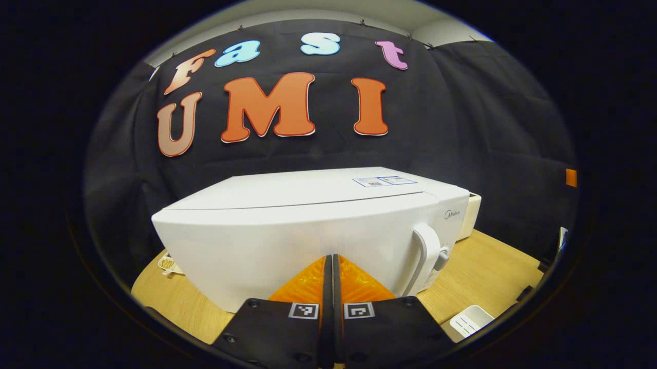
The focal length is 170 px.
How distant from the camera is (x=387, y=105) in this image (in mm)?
619

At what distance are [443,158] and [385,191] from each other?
800mm

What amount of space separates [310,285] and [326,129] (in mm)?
600

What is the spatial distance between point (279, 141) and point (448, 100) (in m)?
1.00

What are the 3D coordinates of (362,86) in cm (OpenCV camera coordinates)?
(14.6, -49.6, 57.7)

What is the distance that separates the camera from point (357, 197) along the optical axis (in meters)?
0.17

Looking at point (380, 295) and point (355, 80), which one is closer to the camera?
point (380, 295)

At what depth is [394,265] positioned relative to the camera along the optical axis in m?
0.16

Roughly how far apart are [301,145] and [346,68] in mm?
456

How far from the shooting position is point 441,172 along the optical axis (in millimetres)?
741

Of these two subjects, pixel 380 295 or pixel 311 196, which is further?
pixel 311 196

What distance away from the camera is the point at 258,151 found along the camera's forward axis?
1.870 feet

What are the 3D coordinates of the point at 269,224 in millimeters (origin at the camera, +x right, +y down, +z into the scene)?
(-48, 35, 124)

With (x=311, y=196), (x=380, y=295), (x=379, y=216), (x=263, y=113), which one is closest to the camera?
(x=380, y=295)

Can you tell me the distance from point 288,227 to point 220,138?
0.61 m

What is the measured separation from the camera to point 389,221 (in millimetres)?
141

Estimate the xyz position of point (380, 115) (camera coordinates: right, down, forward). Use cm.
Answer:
(22.6, -35.2, 62.4)

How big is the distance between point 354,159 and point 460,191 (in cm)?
50.3

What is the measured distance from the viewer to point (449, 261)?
30.4cm

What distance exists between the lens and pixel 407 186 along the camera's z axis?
0.20m

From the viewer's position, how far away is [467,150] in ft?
2.25

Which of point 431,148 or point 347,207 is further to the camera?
point 431,148

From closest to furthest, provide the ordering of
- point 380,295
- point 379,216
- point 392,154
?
point 380,295
point 379,216
point 392,154
